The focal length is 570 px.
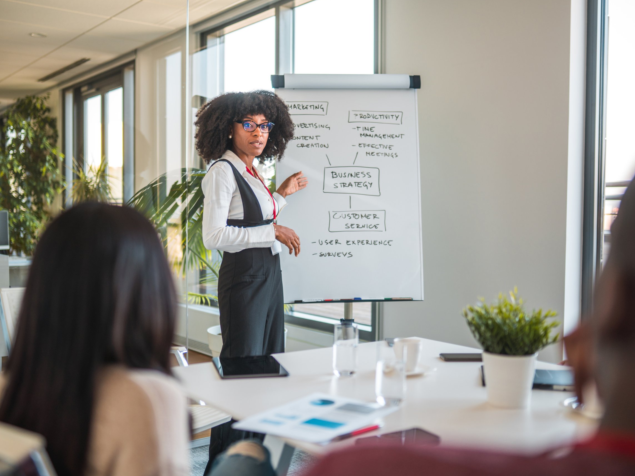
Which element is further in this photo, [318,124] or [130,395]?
[318,124]

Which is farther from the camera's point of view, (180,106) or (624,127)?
(180,106)

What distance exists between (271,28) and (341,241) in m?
2.01

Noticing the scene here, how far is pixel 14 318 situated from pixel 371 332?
2.22 metres

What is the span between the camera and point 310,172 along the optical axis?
2869mm

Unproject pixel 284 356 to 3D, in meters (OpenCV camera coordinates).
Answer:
(-0.10, 0.37, 1.79)

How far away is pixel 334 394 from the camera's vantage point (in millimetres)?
1381

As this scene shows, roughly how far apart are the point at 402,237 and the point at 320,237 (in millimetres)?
418

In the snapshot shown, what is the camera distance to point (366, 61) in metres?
3.72

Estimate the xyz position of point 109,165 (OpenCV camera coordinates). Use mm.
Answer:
(-1187, -417, 3240)

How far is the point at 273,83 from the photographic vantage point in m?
2.88

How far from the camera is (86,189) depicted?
3.13m

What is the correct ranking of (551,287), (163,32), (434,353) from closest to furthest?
1. (434,353)
2. (551,287)
3. (163,32)

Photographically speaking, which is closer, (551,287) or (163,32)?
(551,287)

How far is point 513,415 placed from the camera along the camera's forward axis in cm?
127

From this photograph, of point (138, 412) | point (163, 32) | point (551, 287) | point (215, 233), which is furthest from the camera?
point (163, 32)

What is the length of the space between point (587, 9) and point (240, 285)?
2094 millimetres

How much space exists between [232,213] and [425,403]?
4.44 feet

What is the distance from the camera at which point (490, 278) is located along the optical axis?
3.03 metres

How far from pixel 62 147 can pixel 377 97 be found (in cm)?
169

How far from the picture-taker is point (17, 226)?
288 centimetres

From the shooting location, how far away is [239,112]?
102 inches

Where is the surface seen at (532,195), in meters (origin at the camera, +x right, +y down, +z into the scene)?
(1.06, -0.21, 2.85)
